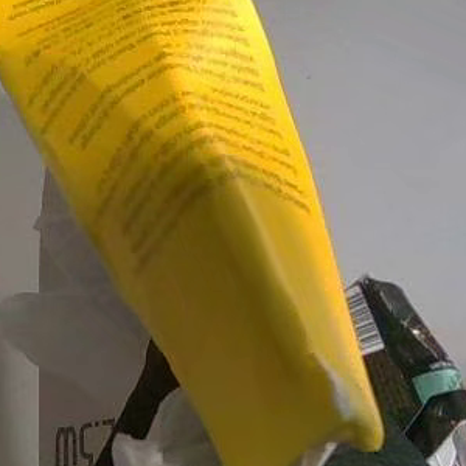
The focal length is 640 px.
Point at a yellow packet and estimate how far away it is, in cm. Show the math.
Location: (118, 25)
Edges: (75, 215), (288, 109)
Size in pixels = sqrt((288 - 75)^2 + (215 - 109)^2) = 238 px
Real size: about 3.0 cm
Depth = focal length * real size / size in pixels = 640 * 3.0 / 238 = 8.1 cm
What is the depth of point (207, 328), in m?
0.068
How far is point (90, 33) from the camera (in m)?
0.085
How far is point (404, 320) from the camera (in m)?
0.250
